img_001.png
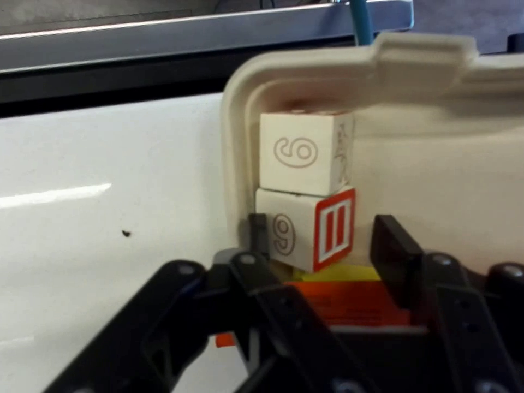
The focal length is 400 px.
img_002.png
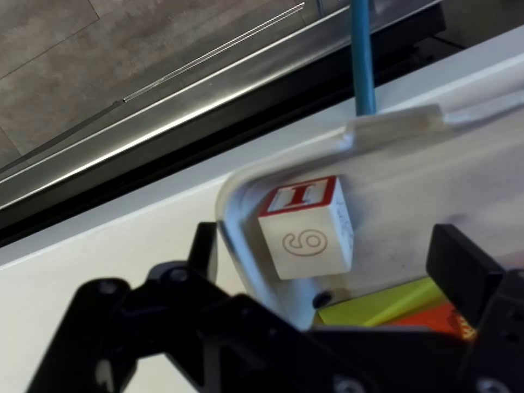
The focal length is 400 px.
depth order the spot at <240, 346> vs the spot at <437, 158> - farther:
The spot at <437, 158>.
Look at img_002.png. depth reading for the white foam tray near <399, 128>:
15.9 centimeters.
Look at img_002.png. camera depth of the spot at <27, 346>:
28.1 centimeters.
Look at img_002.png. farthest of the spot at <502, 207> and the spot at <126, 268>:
The spot at <126, 268>.
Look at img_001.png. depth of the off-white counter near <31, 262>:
17.8 centimeters.
